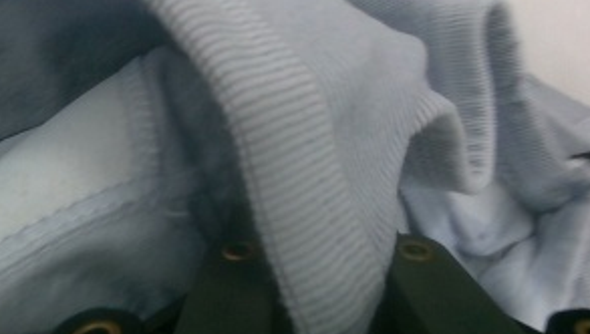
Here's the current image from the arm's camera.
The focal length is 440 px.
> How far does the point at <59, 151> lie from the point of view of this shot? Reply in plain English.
The camera sees the point at <59, 151> at a depth of 7.7 centimetres.
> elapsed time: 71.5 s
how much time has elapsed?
71.5 s
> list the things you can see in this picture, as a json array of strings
["grey-blue fabric", "ribbed fabric band", "stitched seam", "dark gripper fingers", "pale surface"]
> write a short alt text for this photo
a close-up of crumpled grey-blue fabric with a ribbed band between dark gripper fingers.
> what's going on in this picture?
a dark gripper is right up against a pile of rumpled grey-blue cloth, with a fold of ribbed fabric running between its fingers.
